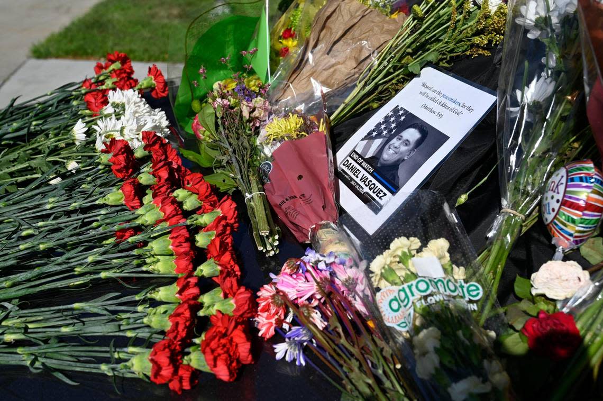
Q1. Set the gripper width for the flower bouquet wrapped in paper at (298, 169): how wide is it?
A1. 10.8 cm wide.

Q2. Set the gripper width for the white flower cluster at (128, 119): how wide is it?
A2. 12.4 cm wide.

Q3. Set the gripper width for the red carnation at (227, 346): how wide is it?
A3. 5.8 cm wide.

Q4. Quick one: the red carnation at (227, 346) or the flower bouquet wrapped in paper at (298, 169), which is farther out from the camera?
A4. The flower bouquet wrapped in paper lies farther out.

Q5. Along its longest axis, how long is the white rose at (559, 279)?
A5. Approximately 7.0 cm.

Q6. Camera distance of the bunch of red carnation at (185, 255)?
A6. About 86.4 cm.

